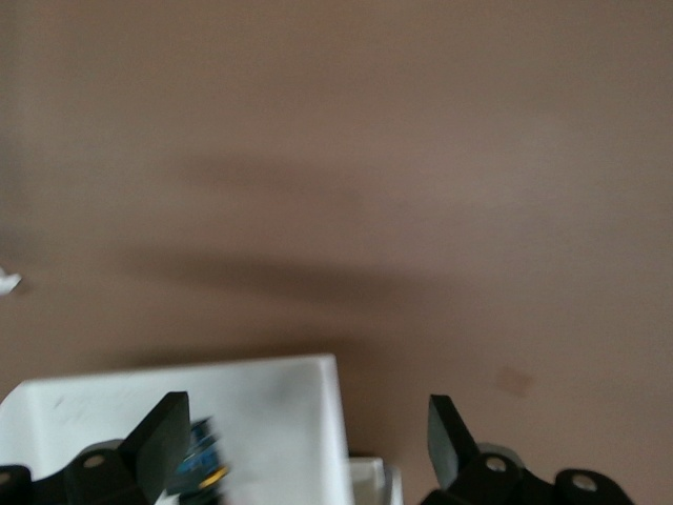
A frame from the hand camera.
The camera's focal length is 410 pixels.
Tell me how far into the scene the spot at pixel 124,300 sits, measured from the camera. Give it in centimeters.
46.6 cm
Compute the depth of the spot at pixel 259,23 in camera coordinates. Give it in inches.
16.4 in
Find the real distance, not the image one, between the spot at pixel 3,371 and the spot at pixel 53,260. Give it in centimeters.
16.2 cm
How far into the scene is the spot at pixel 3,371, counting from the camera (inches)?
19.9 in
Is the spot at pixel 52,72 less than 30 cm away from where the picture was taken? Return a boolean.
False
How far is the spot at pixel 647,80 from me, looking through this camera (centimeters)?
35.2 cm
